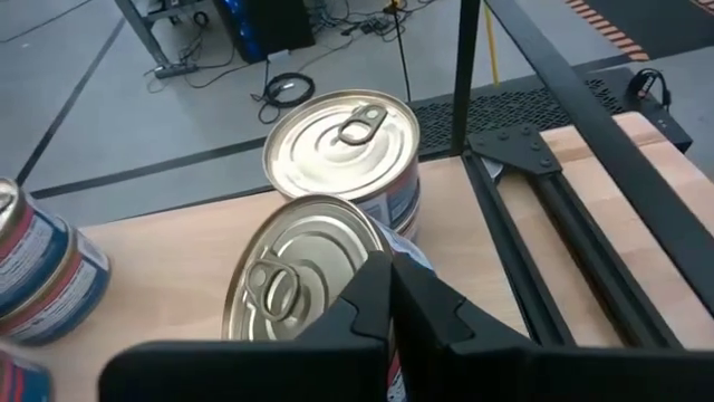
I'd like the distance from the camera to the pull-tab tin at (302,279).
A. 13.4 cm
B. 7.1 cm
A.
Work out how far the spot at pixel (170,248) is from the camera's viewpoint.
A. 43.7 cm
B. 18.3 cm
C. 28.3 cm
C.
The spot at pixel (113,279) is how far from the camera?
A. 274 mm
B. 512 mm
A.
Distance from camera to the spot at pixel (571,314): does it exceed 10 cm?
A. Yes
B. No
A.
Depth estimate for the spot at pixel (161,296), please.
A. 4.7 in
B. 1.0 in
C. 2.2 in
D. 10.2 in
D.
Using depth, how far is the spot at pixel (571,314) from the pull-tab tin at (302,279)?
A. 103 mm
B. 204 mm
B.
